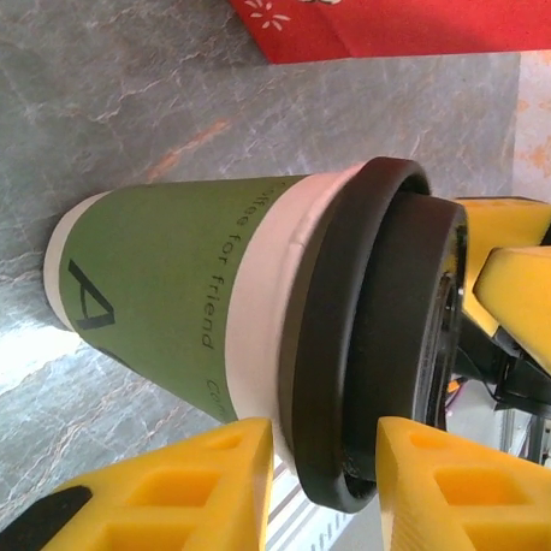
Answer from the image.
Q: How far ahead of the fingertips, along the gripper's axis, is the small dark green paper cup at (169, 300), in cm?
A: ~3 cm
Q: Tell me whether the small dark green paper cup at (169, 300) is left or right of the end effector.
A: left
